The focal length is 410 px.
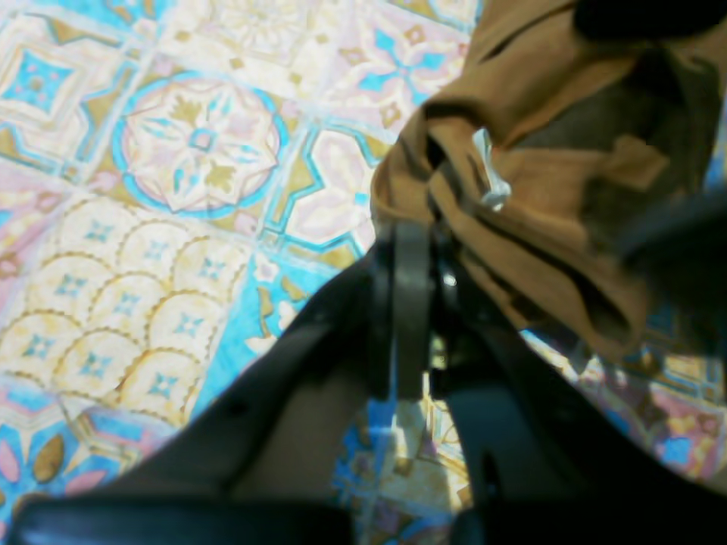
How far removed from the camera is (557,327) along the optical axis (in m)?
0.212

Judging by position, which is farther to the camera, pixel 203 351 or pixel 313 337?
pixel 203 351

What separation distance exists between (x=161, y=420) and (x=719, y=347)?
30.1 centimetres

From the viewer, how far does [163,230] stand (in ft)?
0.728

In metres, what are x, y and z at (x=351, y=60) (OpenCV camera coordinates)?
(-0.007, -0.131, 0.258)

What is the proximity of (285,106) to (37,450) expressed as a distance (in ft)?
0.672

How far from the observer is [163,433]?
198 millimetres

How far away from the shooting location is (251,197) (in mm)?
230

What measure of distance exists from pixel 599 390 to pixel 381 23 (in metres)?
0.260

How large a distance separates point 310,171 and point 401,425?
0.145 metres

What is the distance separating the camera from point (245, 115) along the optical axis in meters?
0.242

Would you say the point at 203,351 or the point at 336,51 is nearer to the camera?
the point at 203,351

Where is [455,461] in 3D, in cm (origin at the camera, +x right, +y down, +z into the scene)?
(4.6, 9.4, 19.8)

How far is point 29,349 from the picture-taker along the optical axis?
20.2cm

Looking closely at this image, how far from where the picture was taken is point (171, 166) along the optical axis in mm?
229

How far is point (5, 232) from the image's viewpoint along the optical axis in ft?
0.700

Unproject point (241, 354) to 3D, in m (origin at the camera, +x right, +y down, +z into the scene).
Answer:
(-0.058, 0.040, 0.209)

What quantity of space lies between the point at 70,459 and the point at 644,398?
28.2 centimetres

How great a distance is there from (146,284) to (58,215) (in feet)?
0.174

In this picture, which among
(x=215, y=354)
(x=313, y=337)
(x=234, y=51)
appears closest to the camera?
(x=313, y=337)

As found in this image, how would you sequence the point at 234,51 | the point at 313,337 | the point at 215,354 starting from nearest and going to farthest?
the point at 313,337 → the point at 215,354 → the point at 234,51

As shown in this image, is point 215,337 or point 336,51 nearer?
point 215,337

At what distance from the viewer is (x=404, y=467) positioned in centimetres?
19.7
